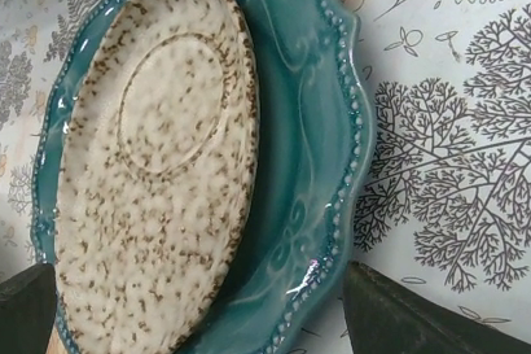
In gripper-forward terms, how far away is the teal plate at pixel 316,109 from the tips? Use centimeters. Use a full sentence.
The approach-axis offset between the TCP and the teal plate at pixel 316,109 is 5.4 cm.

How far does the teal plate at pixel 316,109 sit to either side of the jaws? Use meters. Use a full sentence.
I need to move sideways to line up with the teal plate at pixel 316,109, and the move is 0.039 m to the right.

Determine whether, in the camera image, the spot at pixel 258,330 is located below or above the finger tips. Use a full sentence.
In the camera image, the spot at pixel 258,330 is below the finger tips.

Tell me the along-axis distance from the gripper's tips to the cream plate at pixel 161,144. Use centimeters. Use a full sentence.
The gripper's remaining advance to be level with the cream plate at pixel 161,144 is 8.4 cm.

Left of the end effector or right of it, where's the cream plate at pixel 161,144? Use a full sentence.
The lateral correction needed for the cream plate at pixel 161,144 is to the left.

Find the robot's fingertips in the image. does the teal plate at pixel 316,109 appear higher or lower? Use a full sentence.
The teal plate at pixel 316,109 is higher in the image.

